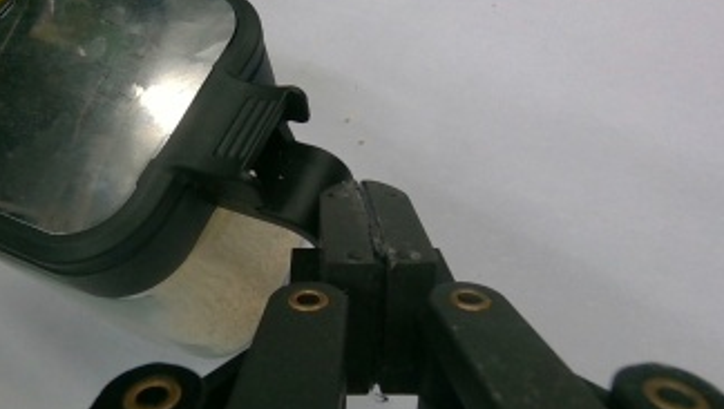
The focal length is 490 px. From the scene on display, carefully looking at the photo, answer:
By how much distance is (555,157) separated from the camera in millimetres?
173

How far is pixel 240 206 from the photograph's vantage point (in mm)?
87

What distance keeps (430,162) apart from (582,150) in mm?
51

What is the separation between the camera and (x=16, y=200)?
0.09m

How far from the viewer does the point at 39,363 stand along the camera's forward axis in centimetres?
15.5

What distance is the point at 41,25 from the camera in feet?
0.35

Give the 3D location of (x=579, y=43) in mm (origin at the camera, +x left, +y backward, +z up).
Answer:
(-85, -197, 63)

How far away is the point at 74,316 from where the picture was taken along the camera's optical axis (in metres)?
0.16

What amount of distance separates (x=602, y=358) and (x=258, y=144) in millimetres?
112

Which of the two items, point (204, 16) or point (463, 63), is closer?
point (204, 16)

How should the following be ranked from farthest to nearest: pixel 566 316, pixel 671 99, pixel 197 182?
pixel 671 99 > pixel 566 316 > pixel 197 182

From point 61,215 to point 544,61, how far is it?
0.580ft

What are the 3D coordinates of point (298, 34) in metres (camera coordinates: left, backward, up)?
(0.029, -0.219, 0.078)

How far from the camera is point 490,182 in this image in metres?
0.17

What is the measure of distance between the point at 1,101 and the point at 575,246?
0.523 feet

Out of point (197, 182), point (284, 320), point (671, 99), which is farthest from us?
point (671, 99)

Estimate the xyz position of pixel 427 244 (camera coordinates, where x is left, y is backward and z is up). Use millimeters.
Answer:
(-11, -83, -7)

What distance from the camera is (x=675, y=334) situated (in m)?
0.14

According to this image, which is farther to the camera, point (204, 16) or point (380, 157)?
point (380, 157)

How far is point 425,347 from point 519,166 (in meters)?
0.11

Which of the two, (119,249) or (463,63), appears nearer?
(119,249)

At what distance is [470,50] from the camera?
20.2 centimetres

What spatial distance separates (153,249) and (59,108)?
3.7 cm
